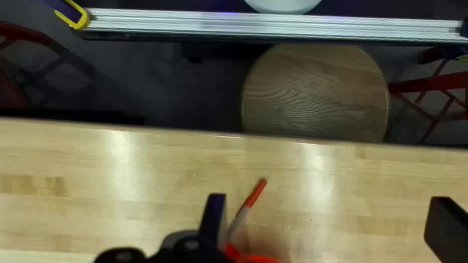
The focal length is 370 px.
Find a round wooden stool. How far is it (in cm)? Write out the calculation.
Pixel: (314, 90)
Endpoints: (244, 85), (387, 96)
Size in pixels = sqrt((387 - 244)**2 + (96 - 85)**2) = 143 px
Real size ~ 31.5 cm
Distance from the camera = focal length * real size / size in pixels = 370 * 31.5 / 143 = 81.5 cm
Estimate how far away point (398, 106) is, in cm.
144.5
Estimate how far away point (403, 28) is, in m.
0.50
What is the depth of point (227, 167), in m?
0.51
